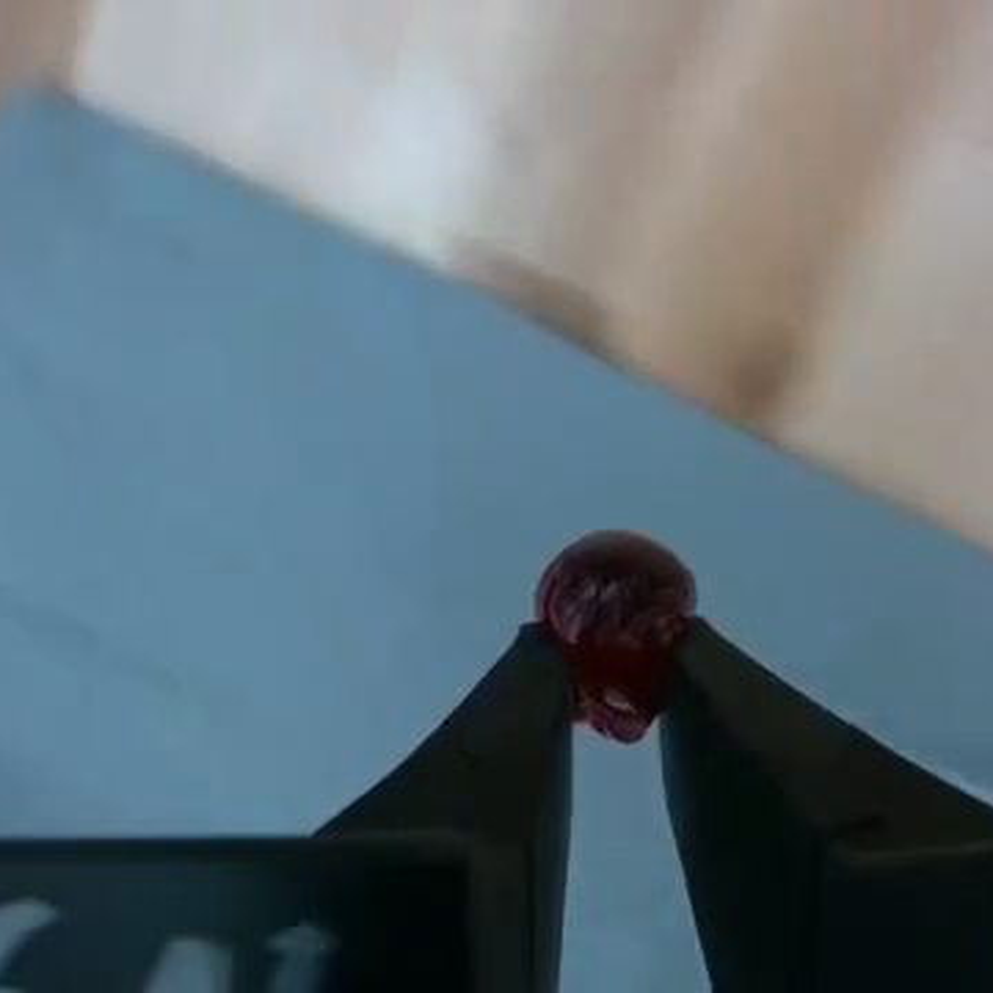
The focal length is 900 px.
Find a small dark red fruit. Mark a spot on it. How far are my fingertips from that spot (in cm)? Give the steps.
Where the fingertips would meet: pixel (610, 661), depth ≈ 11.0 cm
Small dark red fruit: pixel (616, 613), depth ≈ 9.9 cm
Forward = object depth - fingertip depth = 9.9 - 11.0 = -1.1 cm
Right of the fingertips ≈ 0.0 cm
Down from the fingertips ≈ -0.7 cm
Total distance = sqrt(forward^2 + right^2 + down^2) = sqrt((-1.1)^2 + 0.0^2 + (-0.7)^2) = 1.3 cm
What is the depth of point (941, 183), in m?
0.187
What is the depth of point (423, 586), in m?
0.219
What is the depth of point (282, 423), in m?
0.211
